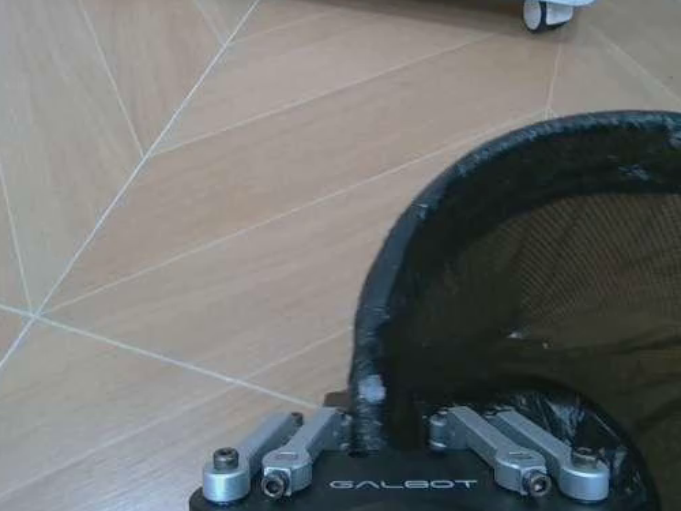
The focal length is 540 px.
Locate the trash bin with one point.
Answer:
[575, 341]

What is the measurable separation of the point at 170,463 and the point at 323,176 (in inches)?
12.06

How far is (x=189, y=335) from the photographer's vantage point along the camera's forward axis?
0.466 meters

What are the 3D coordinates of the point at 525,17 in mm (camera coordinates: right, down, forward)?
(234, -301, 678)

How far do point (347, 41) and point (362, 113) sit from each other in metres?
0.127

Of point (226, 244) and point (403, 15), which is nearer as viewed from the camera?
point (226, 244)

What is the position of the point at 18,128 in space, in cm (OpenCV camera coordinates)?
(-35.8, -14.1, 61.3)

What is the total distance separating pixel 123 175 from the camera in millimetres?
569

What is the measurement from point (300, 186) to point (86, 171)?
0.747 ft

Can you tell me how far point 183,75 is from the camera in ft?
2.136

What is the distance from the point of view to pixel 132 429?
424mm

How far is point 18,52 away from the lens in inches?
26.96

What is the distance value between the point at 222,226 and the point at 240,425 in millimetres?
197

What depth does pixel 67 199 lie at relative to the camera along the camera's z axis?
0.555 metres

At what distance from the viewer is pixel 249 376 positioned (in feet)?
1.457

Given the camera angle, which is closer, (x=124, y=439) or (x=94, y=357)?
(x=124, y=439)

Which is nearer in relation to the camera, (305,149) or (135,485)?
(135,485)

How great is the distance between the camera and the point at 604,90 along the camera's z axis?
0.612 m
